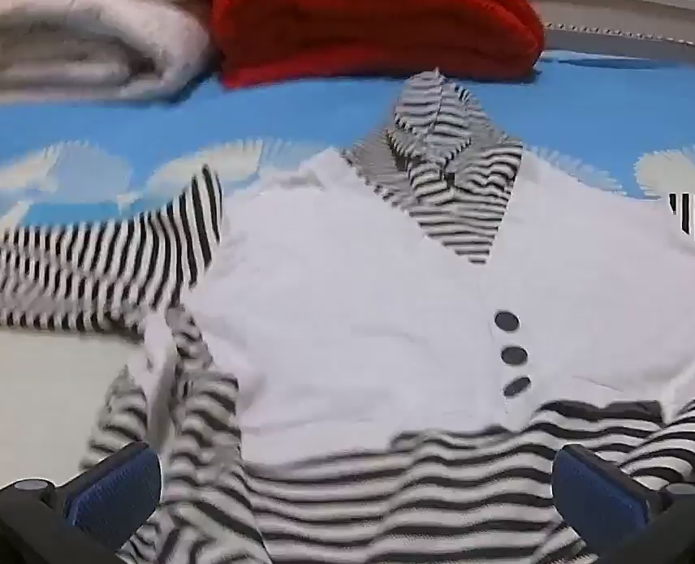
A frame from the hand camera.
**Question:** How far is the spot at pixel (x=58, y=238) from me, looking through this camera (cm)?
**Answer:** About 59.3 cm

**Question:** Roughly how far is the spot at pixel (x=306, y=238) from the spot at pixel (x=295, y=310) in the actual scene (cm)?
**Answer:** About 11.6 cm

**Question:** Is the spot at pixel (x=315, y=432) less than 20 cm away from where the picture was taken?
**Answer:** No

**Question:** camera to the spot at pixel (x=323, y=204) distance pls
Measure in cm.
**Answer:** About 63.5 cm

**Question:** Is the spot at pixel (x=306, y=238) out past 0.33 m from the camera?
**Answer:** Yes

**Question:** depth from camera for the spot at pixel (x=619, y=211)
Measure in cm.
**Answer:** About 61.5 cm

